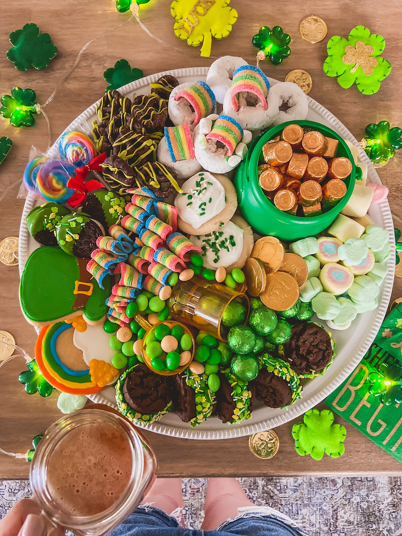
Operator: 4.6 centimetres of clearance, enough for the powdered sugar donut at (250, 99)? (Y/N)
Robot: N
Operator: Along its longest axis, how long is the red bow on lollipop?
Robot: 6.0 centimetres
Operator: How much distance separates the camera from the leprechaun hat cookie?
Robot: 51.6 centimetres
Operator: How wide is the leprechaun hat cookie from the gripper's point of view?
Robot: 8.2 centimetres
